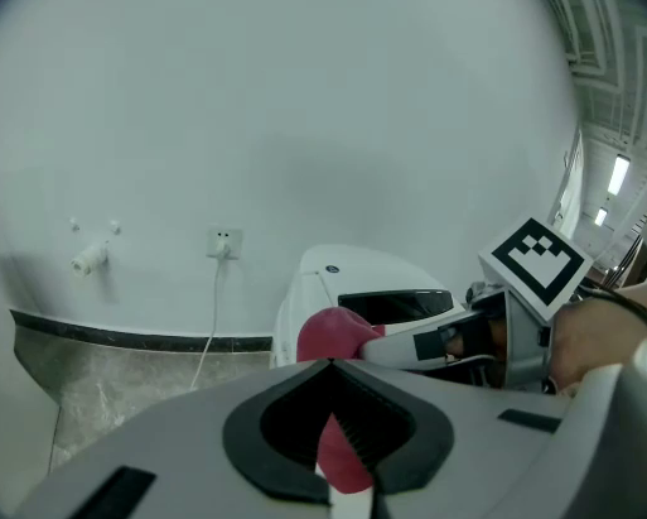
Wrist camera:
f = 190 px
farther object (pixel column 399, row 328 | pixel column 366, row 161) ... pixel column 366, row 161
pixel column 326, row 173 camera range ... 44.5 cm
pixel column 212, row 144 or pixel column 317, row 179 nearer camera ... pixel column 212, row 144
